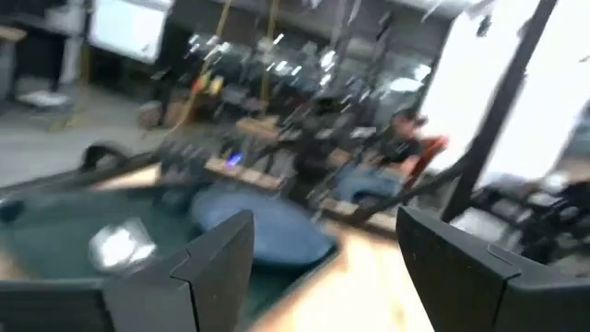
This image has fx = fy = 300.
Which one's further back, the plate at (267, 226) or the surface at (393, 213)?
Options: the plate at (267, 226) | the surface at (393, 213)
the surface at (393, 213)
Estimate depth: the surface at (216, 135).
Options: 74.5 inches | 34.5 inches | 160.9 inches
160.9 inches
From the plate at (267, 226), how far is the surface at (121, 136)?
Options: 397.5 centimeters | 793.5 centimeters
397.5 centimeters
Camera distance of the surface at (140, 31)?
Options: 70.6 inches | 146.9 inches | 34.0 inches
146.9 inches
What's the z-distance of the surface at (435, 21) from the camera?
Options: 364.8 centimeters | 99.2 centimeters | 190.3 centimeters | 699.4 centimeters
364.8 centimeters
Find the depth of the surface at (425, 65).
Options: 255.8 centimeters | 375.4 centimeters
375.4 centimeters
